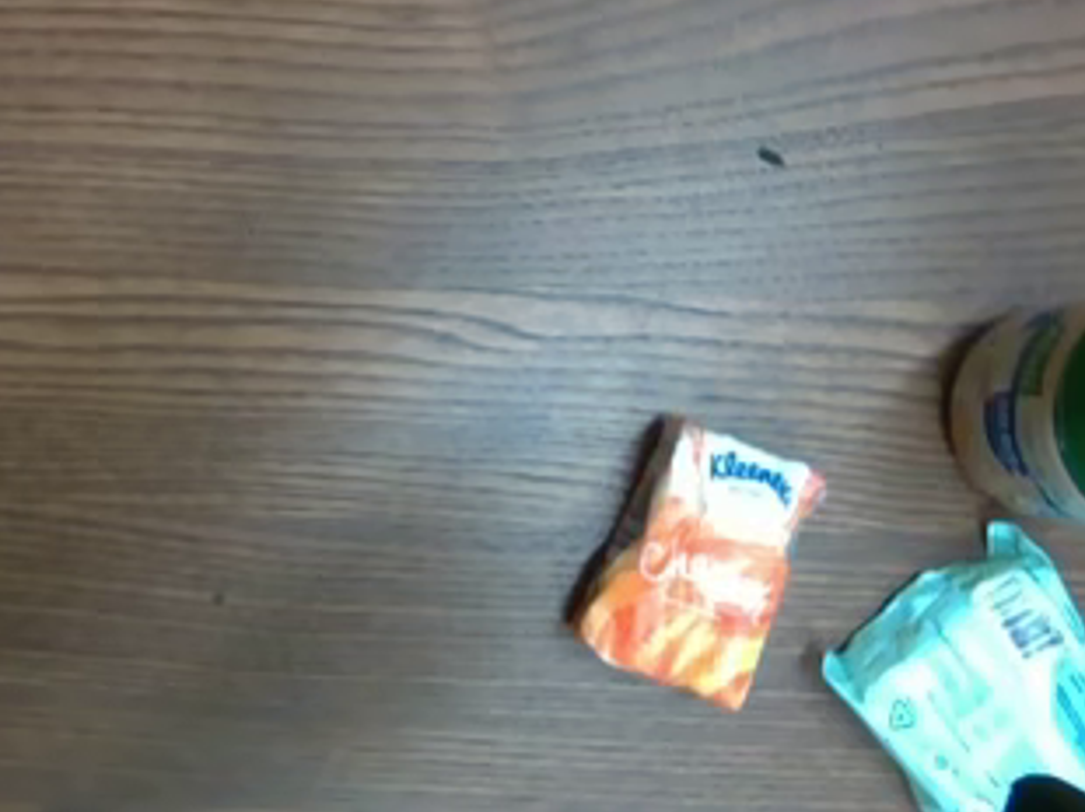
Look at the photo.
Teleop here, how wide is the orange tissue pack so I can set the jaws, in inches? Digits only. 2.0
What distance is the orange tissue pack from the camera at, in inches? Digits only. 12.8
Give me the longest visible dimension of the orange tissue pack. Measure in inches. Digits only. 2.8
